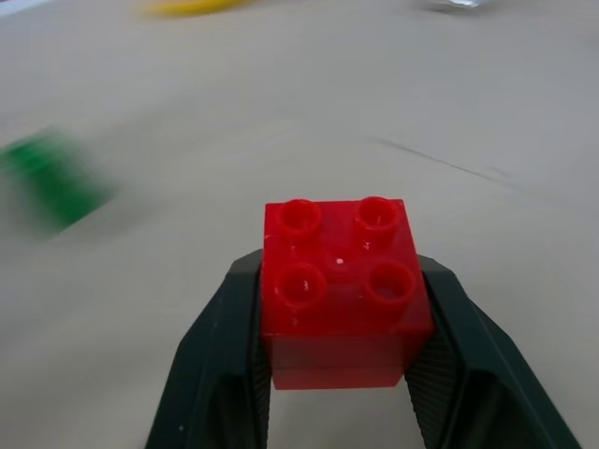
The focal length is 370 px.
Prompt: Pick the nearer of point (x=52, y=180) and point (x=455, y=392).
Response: Point (x=455, y=392).

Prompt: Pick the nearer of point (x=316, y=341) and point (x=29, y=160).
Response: Point (x=316, y=341).

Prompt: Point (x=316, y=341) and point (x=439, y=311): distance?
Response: 23 millimeters.

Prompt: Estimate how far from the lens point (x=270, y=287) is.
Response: 69 millimeters.

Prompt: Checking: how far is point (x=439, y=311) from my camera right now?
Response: 67 millimeters.

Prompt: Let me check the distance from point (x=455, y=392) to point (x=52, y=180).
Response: 204 millimeters.

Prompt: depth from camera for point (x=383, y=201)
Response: 76 millimeters.

